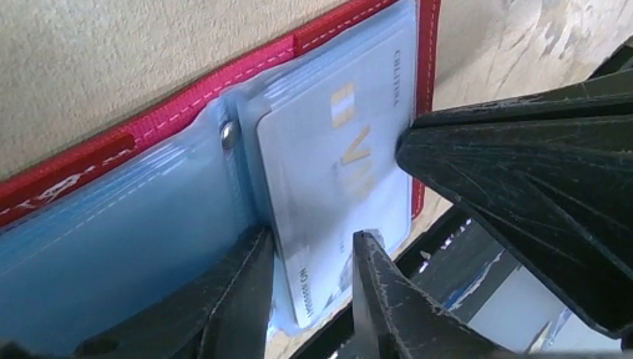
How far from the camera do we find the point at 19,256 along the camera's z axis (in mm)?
95

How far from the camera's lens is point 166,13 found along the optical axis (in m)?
0.099

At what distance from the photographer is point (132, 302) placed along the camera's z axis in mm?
118

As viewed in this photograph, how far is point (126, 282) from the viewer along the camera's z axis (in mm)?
115

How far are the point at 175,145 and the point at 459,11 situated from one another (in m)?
0.111

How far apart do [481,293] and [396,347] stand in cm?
29.7

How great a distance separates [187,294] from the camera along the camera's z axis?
97 millimetres

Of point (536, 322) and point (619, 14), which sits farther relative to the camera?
point (536, 322)

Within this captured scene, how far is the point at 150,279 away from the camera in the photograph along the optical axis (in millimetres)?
119

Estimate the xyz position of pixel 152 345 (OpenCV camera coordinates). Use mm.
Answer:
(-22, 22, 73)

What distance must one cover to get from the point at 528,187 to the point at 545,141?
1.8 centimetres

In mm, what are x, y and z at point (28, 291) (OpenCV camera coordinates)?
(-52, 20, 99)

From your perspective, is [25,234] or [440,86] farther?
[440,86]

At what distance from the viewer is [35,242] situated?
0.318 ft

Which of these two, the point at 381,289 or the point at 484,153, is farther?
the point at 484,153

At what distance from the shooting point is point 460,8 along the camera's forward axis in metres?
0.175

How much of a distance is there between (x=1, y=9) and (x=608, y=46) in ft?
1.143

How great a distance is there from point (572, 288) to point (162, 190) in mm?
115

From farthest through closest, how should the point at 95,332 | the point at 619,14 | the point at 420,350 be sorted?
the point at 619,14, the point at 95,332, the point at 420,350

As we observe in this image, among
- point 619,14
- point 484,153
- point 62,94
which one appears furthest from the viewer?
point 619,14

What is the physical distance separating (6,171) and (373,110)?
0.301 ft

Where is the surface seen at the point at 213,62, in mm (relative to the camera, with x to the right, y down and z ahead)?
(-22, -25, 113)

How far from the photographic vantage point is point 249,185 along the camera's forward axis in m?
0.133
